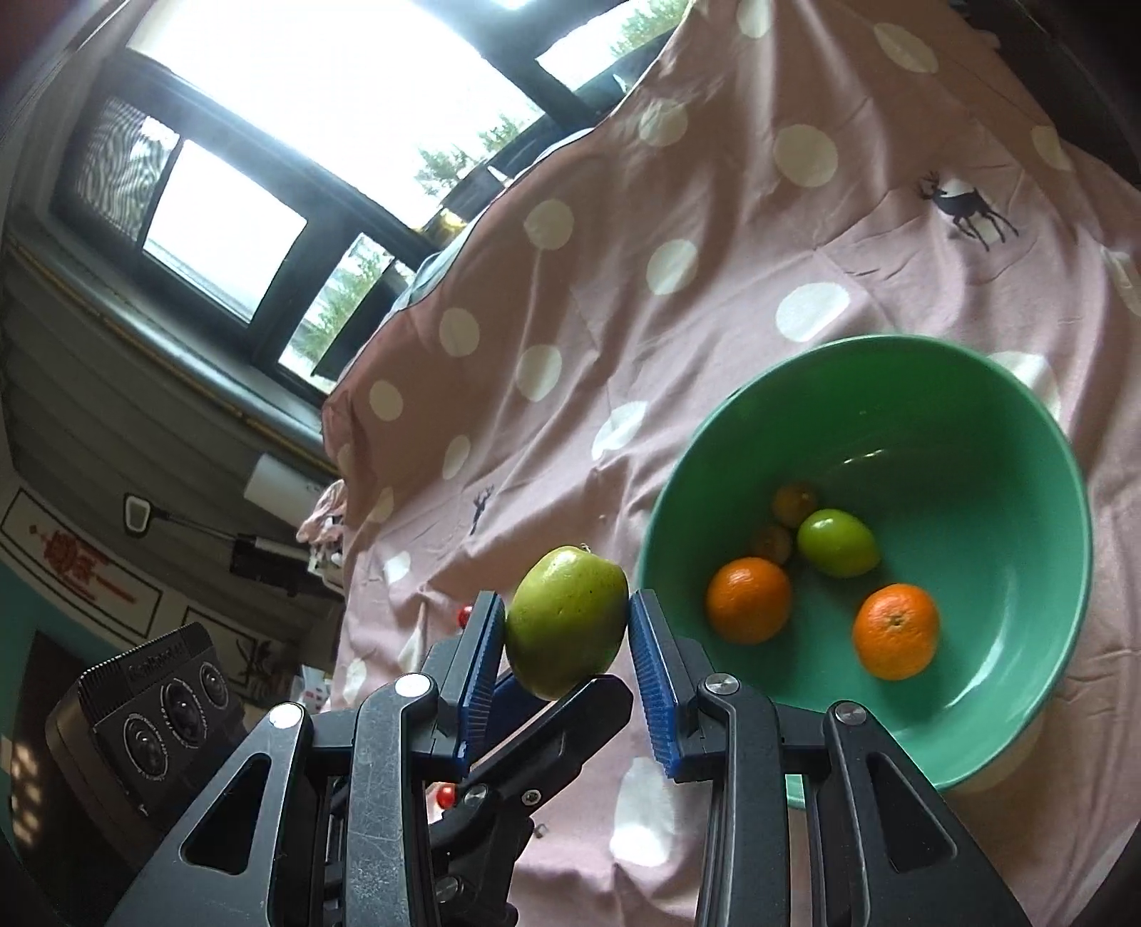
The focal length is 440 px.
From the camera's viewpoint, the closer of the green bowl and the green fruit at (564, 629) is the green fruit.
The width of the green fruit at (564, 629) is three centimetres.
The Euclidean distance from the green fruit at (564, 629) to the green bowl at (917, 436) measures twenty-one centimetres.
